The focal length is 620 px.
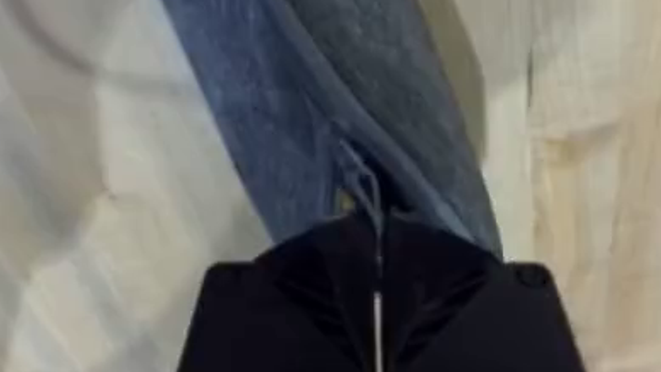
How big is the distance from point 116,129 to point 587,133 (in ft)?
0.745

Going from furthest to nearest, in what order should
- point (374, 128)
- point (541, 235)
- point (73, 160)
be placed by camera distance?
point (541, 235), point (73, 160), point (374, 128)

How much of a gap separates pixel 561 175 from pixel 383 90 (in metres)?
0.161

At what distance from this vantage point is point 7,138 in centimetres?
29.5

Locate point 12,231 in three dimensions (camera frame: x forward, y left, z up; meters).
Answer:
(0.327, 0.160, -0.023)

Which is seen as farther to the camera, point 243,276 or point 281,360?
point 243,276

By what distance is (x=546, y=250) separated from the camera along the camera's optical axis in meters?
0.348

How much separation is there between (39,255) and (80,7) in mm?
143

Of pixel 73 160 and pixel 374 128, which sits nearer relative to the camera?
pixel 374 128

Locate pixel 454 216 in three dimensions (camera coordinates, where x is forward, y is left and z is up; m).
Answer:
(0.205, -0.041, -0.010)

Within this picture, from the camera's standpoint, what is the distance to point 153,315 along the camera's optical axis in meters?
0.366

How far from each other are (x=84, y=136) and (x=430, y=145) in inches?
6.81

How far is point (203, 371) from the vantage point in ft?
0.428

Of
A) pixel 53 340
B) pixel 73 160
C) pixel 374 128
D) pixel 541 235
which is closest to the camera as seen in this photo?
pixel 374 128

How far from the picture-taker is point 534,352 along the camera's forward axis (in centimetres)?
12.7

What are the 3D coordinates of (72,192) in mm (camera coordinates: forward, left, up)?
(314, 126, -3)

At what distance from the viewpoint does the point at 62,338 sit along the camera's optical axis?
14.74 inches

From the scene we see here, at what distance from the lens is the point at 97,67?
0.276 m

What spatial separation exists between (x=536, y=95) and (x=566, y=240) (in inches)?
3.88

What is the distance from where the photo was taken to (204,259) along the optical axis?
0.343 m

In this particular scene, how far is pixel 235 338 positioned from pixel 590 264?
27.7 cm

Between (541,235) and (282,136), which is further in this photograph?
(541,235)

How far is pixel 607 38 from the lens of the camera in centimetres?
27.4
